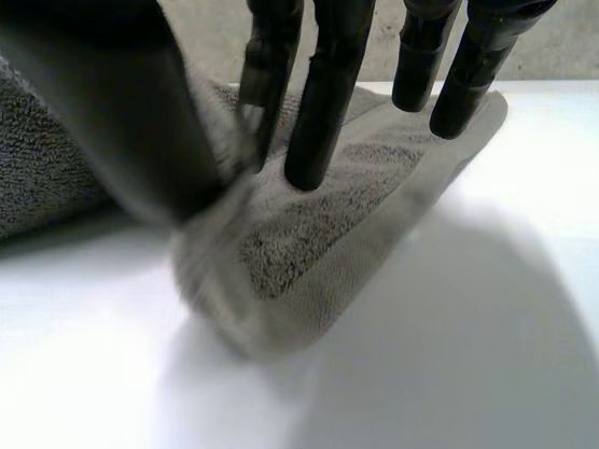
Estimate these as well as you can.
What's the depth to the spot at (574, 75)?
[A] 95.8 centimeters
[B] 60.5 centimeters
B
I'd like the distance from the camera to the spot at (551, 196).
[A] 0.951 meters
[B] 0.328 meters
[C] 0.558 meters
B
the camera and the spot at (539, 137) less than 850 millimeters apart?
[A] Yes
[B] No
A
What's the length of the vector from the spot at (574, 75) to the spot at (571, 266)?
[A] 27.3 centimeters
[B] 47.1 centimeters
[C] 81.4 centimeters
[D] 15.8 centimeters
B
